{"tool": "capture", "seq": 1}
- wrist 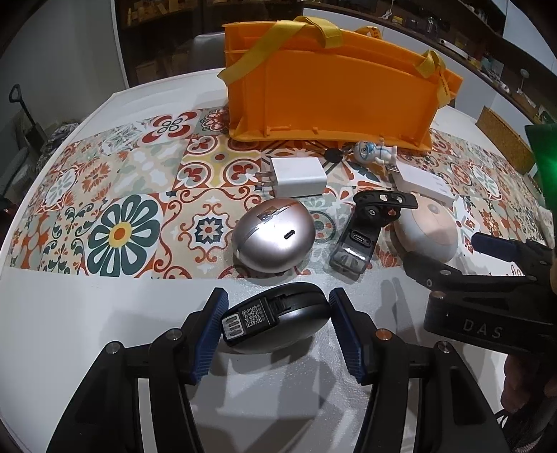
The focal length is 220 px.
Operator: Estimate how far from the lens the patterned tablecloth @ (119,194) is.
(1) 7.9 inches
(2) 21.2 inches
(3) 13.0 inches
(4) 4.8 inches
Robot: 1
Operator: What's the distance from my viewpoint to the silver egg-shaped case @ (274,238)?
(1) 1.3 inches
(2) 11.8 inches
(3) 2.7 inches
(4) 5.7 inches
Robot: 4
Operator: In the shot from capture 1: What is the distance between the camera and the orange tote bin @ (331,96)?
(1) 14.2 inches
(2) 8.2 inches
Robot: 2
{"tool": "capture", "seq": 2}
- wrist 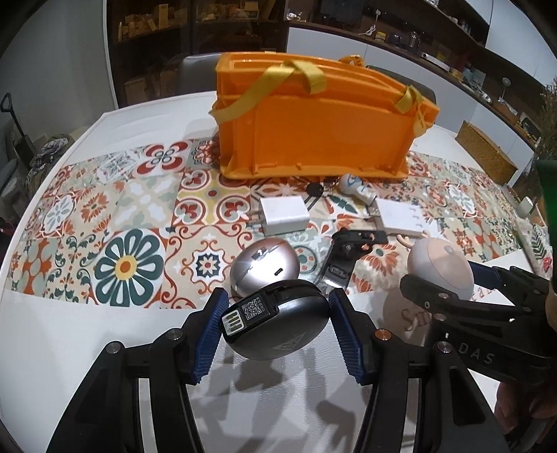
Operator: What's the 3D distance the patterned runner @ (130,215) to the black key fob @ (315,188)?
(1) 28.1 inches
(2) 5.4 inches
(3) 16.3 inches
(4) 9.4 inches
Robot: 4
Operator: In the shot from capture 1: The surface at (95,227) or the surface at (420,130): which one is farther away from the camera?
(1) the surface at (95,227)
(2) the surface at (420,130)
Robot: 2
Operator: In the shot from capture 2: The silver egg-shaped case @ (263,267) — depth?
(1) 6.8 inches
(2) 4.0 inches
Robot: 1
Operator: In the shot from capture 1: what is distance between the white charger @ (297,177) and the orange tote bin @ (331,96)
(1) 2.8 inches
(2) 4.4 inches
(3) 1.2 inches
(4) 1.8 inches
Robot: 2
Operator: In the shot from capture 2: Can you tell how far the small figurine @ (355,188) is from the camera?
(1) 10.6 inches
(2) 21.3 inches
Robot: 1
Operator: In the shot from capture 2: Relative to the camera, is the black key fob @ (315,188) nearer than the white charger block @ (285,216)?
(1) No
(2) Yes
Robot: 1
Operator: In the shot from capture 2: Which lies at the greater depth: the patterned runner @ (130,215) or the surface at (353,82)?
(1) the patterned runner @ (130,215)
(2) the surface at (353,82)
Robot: 1
